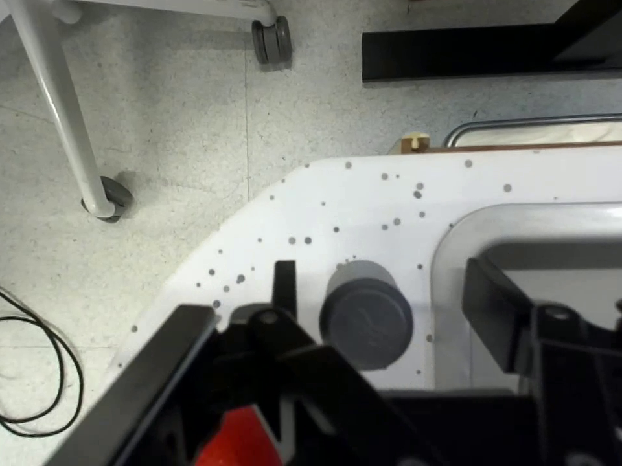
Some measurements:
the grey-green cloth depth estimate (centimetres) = not in this picture
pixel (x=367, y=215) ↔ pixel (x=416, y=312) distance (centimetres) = 4
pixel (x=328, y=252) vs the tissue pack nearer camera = tissue pack not visible
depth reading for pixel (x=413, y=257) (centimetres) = 19
